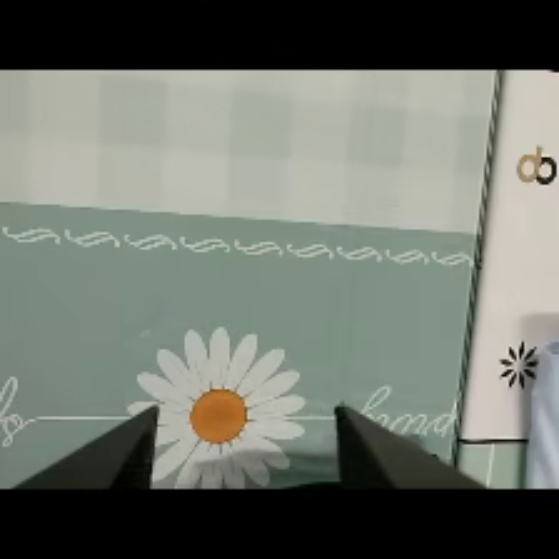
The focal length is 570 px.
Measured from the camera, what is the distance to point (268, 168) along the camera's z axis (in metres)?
0.373

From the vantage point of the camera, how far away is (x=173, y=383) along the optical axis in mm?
378

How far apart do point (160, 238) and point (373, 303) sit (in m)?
0.153

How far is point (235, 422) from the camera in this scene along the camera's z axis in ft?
1.280

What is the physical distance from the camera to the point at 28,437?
36.1 centimetres

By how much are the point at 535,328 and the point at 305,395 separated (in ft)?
0.594

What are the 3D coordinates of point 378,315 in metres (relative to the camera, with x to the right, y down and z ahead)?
(0.095, 0.003, 0.402)

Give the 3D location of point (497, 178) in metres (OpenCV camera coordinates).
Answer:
(0.179, -0.093, 0.403)

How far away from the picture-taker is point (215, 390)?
385mm

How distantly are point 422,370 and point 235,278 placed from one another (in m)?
0.153

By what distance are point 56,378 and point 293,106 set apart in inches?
9.07

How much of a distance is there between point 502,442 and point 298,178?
25.1 centimetres

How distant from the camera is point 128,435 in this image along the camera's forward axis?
0.164 metres

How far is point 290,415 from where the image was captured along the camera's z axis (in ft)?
1.303

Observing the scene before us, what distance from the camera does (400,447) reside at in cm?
15.7

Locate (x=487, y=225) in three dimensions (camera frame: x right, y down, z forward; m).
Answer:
(0.174, -0.061, 0.408)

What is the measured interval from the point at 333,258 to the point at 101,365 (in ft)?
0.557

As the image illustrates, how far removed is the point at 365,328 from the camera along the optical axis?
1.315 ft
